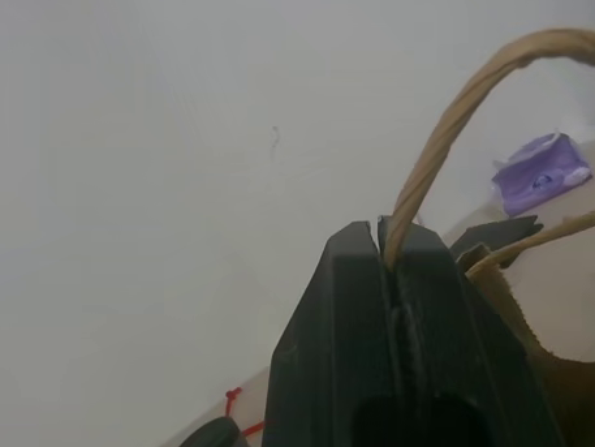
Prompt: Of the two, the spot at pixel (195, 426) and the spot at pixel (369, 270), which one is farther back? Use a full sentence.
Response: Comparing how far the spot at pixel (195, 426) and the spot at pixel (369, 270) are from the camera, the farther is the spot at pixel (195, 426).

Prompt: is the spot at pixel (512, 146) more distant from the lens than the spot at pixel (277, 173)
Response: Yes.

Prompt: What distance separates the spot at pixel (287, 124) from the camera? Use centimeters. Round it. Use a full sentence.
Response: The distance from the camera to the spot at pixel (287, 124) comes out to 71 centimetres.

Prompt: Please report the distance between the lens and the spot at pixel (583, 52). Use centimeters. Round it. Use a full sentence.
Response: From where the picture was taken, the spot at pixel (583, 52) is about 6 centimetres away.

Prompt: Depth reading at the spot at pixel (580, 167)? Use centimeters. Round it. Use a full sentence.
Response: Measured from the camera, the spot at pixel (580, 167) is 64 centimetres away.

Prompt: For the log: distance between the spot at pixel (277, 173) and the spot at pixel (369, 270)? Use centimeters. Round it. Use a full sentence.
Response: Measured point to point, the spot at pixel (277, 173) and the spot at pixel (369, 270) are 63 centimetres apart.

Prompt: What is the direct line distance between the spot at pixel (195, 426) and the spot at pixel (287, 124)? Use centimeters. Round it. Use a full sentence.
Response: As the crow flies, the spot at pixel (195, 426) to the spot at pixel (287, 124) is 40 centimetres.

